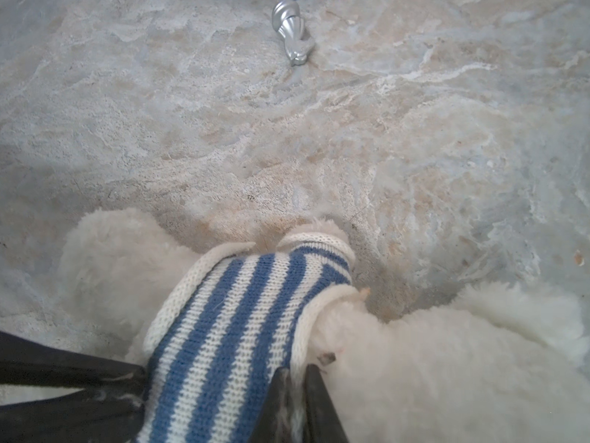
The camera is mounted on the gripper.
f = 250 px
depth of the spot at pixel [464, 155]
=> 22.5 cm.
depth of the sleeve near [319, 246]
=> 14.7 cm.
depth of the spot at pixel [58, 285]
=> 19.3 cm.
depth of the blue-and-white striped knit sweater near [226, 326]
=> 10.3 cm.
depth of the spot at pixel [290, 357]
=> 9.4 cm.
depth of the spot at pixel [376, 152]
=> 22.7 cm.
